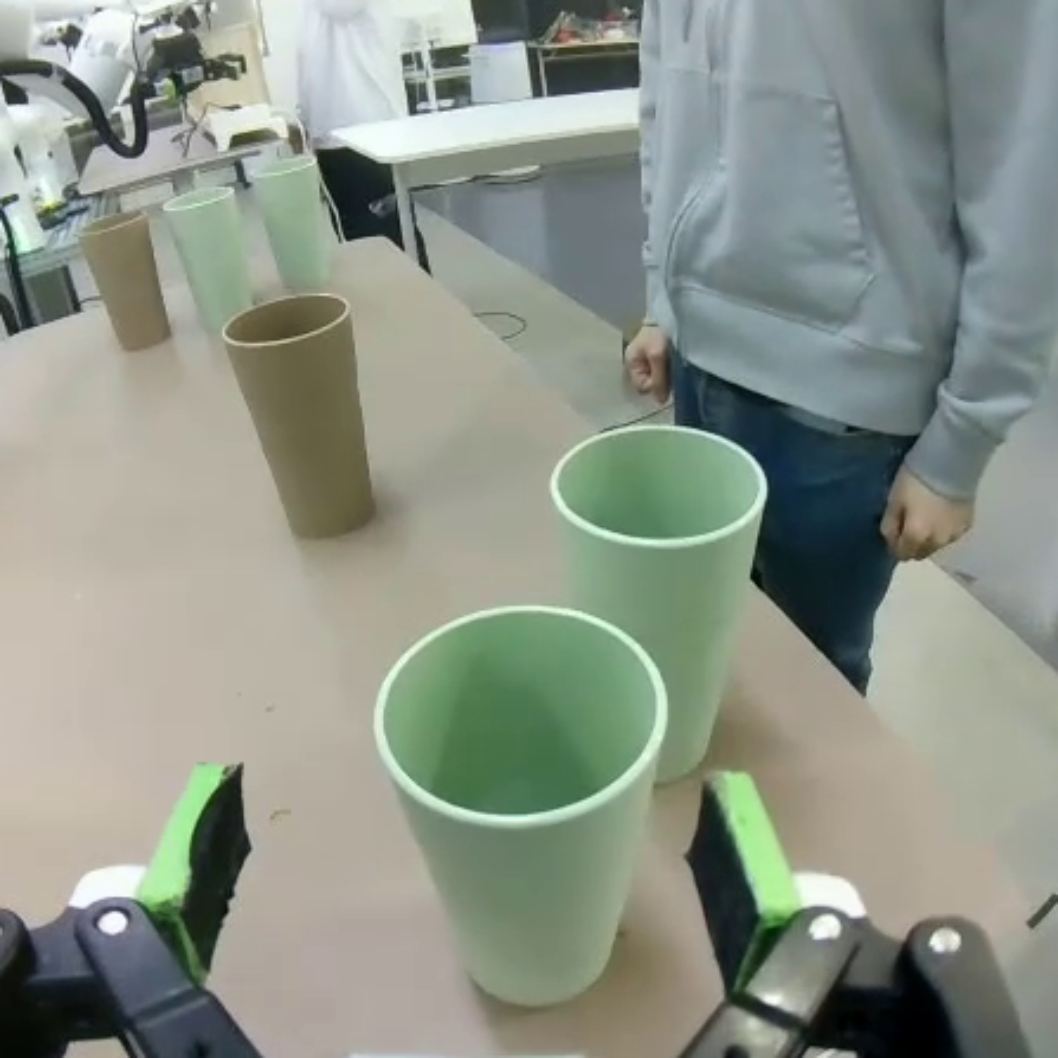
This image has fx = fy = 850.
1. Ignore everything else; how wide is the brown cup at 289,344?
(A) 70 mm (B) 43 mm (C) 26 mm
A
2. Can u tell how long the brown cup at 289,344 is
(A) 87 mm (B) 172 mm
B
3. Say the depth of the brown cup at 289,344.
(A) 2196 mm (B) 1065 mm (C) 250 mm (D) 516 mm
D
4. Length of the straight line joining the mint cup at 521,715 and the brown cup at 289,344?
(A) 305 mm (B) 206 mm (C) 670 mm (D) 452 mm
A
